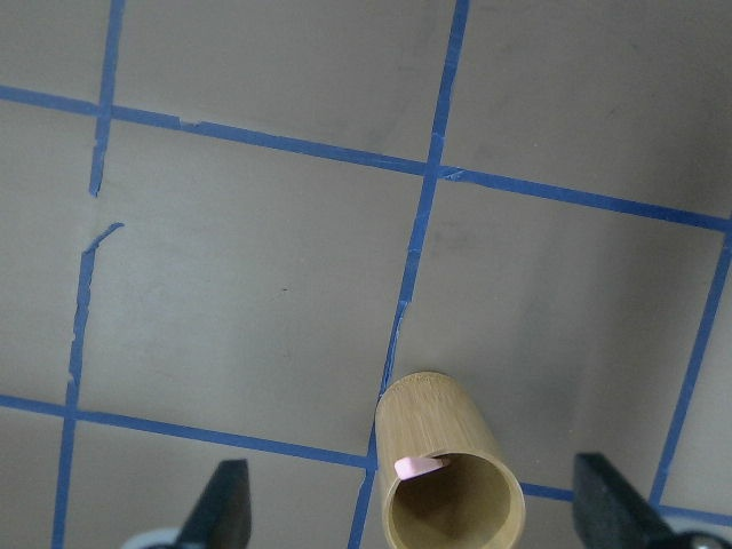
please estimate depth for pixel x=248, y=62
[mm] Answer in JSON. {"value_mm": 384}
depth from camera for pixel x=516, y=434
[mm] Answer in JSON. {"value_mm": 431}
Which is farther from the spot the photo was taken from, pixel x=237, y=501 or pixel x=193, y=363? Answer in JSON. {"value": "pixel x=193, y=363"}
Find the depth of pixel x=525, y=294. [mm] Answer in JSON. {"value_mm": 413}
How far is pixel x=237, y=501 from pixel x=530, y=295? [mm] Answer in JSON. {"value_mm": 325}
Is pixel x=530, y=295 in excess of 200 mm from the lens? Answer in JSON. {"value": true}
